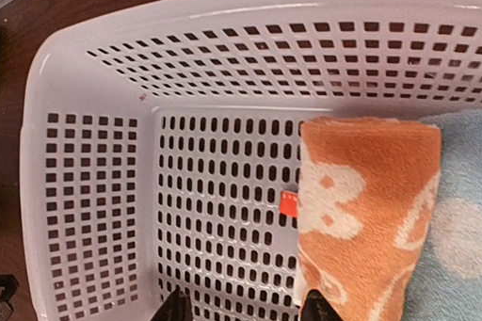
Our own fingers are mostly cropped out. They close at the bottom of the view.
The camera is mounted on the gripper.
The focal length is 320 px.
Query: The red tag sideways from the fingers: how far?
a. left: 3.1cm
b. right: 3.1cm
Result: b
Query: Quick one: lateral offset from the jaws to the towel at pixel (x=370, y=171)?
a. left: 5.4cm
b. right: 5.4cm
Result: b
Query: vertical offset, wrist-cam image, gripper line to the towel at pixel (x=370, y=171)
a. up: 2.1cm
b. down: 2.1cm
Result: a
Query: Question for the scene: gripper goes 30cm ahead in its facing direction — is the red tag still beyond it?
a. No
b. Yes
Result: a
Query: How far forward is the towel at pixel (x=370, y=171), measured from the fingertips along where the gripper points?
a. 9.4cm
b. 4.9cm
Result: b
